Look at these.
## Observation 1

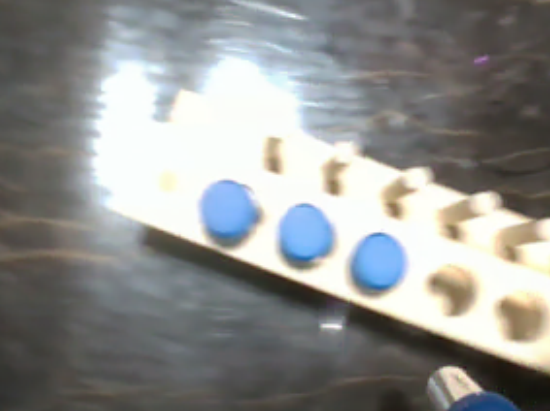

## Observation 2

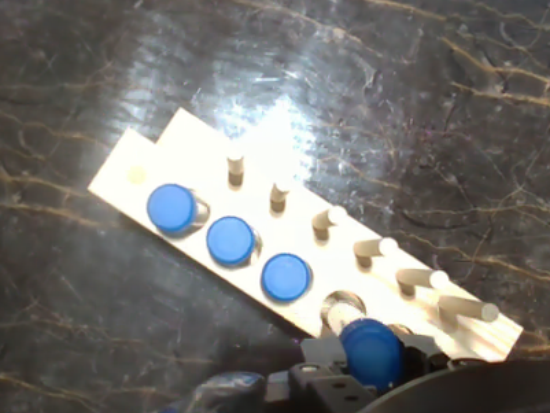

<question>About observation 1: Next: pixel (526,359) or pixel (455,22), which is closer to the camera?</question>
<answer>pixel (526,359)</answer>
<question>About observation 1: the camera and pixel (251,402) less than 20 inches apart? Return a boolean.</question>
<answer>true</answer>
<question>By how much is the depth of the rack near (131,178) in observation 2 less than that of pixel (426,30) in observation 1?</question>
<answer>5.1 inches</answer>
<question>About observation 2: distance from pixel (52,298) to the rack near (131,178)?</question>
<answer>4.8 inches</answer>
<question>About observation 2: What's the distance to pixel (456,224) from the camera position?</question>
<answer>15.2 inches</answer>
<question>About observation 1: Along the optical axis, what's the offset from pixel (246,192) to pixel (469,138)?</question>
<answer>4.6 inches</answer>
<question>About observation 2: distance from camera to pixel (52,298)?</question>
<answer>14.7 inches</answer>
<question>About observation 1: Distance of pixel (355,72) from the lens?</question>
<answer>16.6 inches</answer>
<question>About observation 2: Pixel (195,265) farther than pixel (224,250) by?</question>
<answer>4.2 inches</answer>
